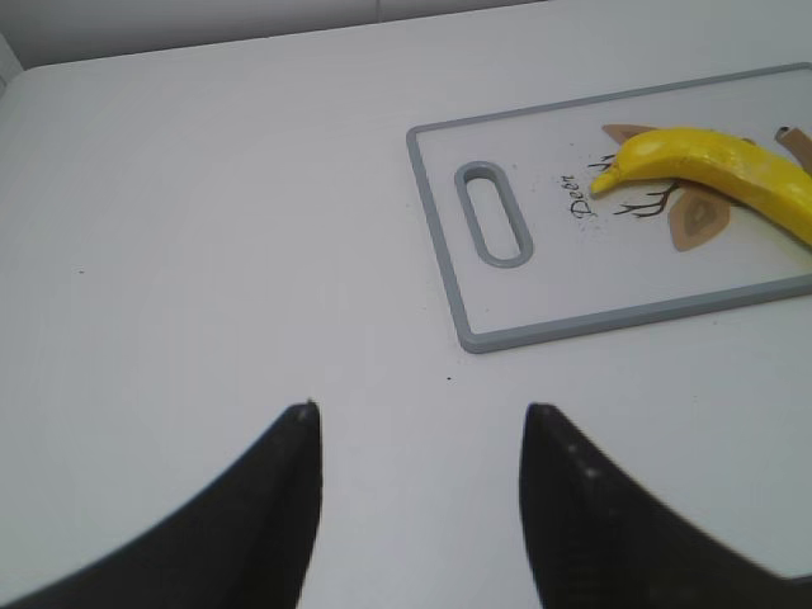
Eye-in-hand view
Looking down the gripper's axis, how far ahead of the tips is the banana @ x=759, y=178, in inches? 13
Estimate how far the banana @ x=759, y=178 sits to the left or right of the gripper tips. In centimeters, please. right by 23
